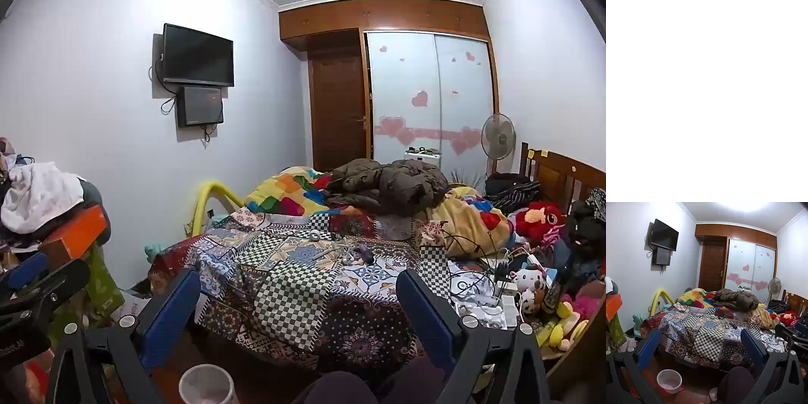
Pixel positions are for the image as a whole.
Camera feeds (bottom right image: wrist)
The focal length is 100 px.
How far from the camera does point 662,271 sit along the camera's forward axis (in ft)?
5.020

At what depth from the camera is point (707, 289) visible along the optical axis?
11.291 feet

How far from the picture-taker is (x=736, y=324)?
84.3 cm

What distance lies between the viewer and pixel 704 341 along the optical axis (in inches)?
24.86

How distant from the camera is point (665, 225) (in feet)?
3.484

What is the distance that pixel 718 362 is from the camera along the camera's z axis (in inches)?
21.66

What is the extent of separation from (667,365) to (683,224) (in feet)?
8.650

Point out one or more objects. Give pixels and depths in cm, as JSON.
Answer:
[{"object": "white waste bin", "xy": [669, 381], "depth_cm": 55.9}, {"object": "patchwork bedspread", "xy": [700, 334], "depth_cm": 65.5}, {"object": "brown jacket", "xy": [737, 298], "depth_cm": 99.5}]

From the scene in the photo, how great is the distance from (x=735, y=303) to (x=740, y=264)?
1.855m

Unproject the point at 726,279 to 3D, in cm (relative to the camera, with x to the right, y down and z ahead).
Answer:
(53.9, -66.5, 258.6)

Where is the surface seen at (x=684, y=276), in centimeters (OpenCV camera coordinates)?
(-59.5, -69.2, 240.3)

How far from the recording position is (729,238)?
86.78 inches

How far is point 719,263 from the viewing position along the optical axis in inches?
120.76

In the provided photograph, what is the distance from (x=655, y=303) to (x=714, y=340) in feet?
3.983

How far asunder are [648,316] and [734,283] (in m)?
2.237

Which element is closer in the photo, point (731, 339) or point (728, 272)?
point (731, 339)

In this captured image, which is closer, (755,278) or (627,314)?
(627,314)

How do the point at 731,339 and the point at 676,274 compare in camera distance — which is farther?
the point at 676,274
